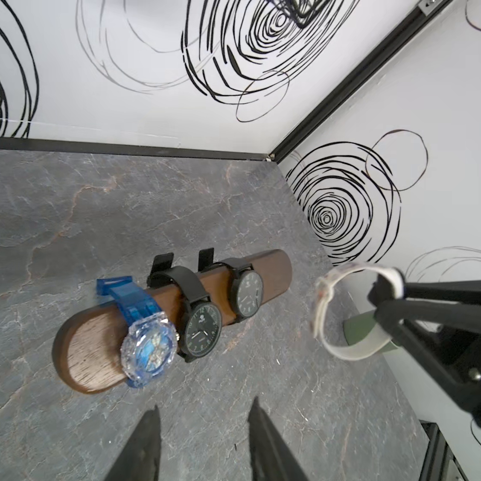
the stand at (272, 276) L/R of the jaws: Right
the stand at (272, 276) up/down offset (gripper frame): 5.9 cm down
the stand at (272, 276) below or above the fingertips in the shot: Above
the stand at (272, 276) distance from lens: 29.1 cm
